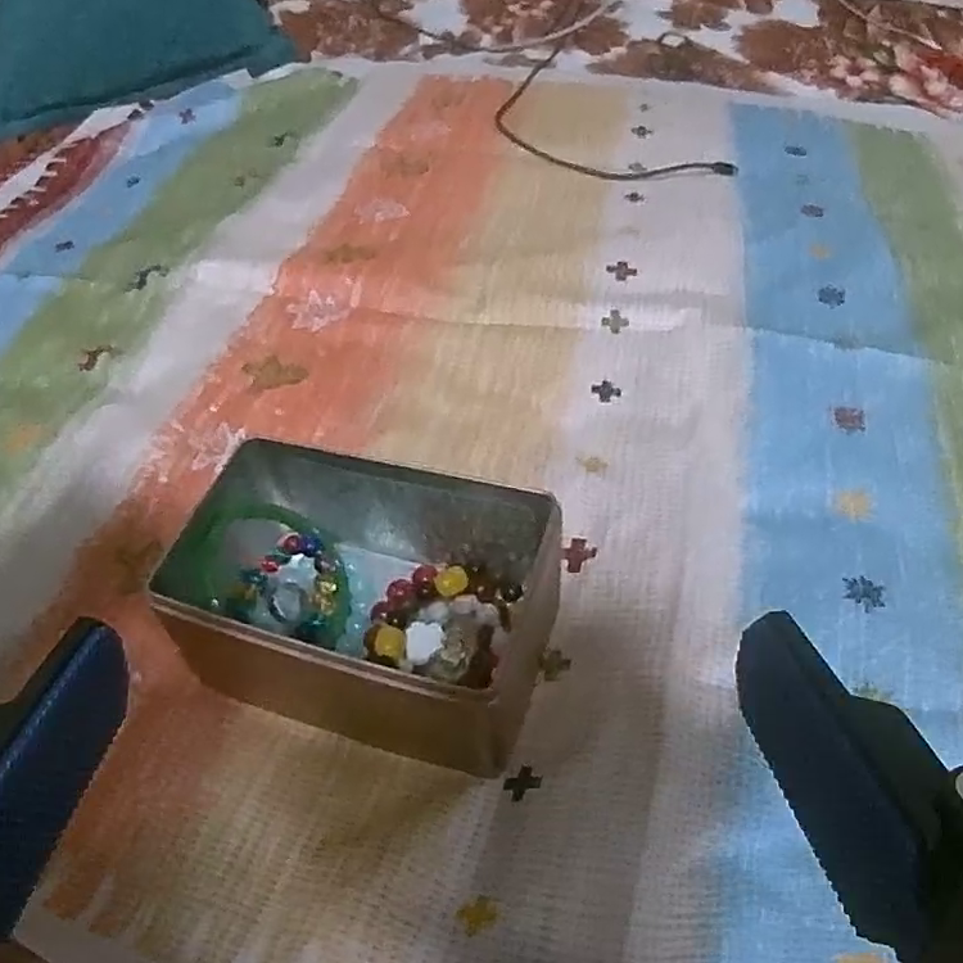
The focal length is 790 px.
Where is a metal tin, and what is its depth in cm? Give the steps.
Position in the image: (399, 511)
Edge pixels: (317, 725), (389, 464)
Size in pixels = sqrt((389 - 317)^2 + (725 - 464)^2) = 271 px
Real size ≈ 10.9 cm
Distance from the camera = focal length * real size / size in pixels = 790 * 10.9 / 271 = 31.8 cm
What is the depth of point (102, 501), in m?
0.385
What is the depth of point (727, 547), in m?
0.345
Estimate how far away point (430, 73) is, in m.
0.787
